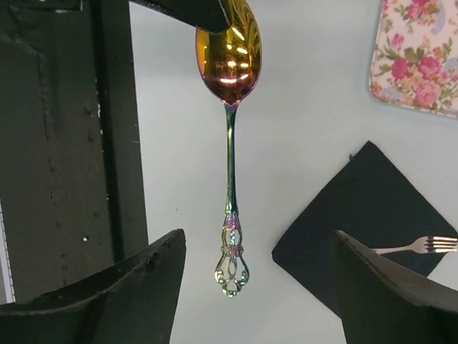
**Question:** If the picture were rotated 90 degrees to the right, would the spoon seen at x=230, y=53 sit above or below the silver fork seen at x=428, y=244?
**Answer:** Above.

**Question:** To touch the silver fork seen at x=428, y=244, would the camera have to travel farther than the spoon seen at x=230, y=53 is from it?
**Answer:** Yes.

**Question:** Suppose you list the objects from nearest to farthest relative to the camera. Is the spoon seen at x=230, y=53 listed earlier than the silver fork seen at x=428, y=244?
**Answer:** Yes.

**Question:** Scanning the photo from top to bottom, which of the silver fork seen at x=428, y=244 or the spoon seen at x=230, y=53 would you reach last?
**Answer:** The silver fork.

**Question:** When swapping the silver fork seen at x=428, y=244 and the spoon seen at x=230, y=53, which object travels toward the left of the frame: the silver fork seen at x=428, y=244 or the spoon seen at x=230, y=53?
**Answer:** The silver fork.

